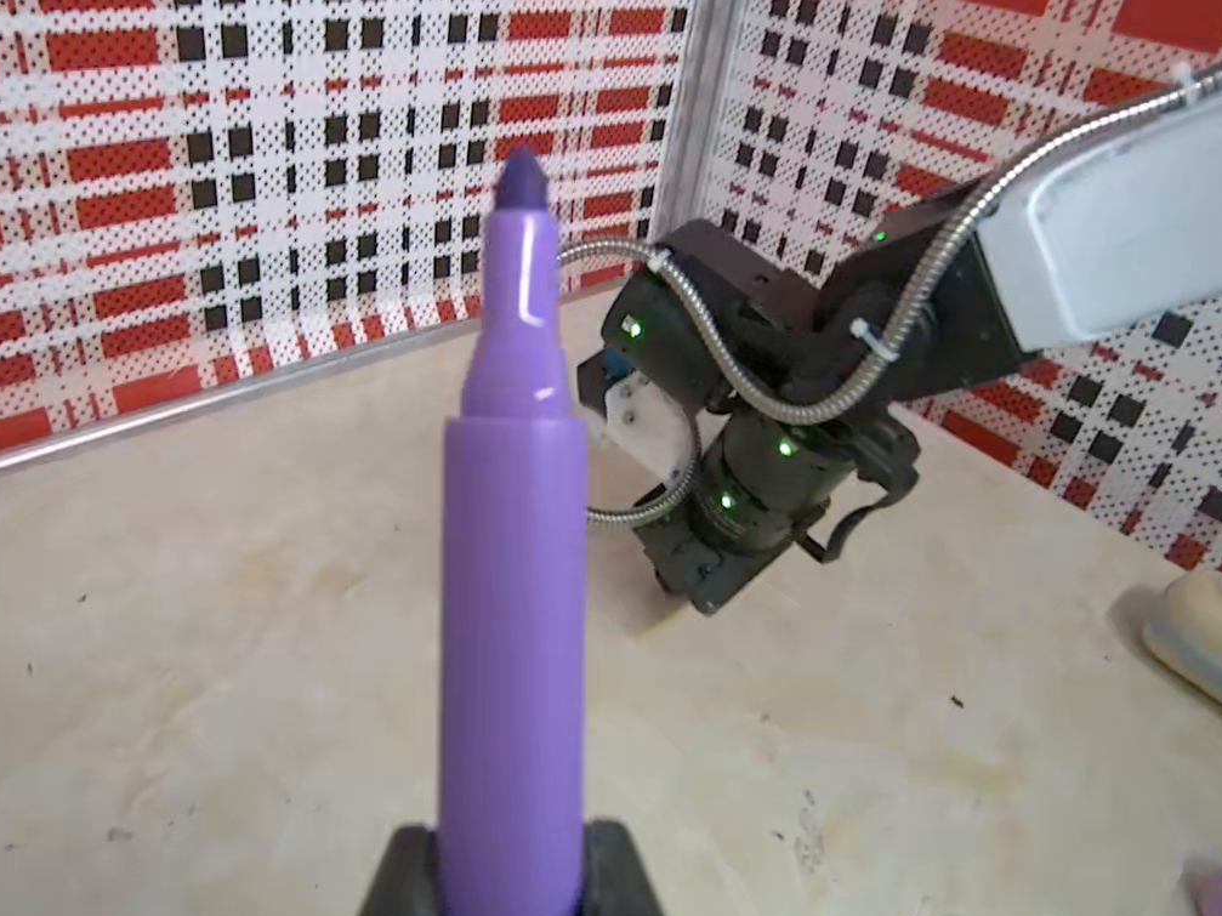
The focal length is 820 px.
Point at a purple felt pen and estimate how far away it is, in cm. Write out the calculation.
Location: (494, 898)
Opposite edges: (442, 647), (582, 648)
Span in the image = sqrt((582 - 442)^2 + (648 - 647)^2) = 140 px
True span: about 1.3 cm
Depth = focal length * true span / span in the image = 820 * 1.3 / 140 = 7.6 cm
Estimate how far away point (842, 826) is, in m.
0.40
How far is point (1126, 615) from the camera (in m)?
0.54
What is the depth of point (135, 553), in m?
0.50
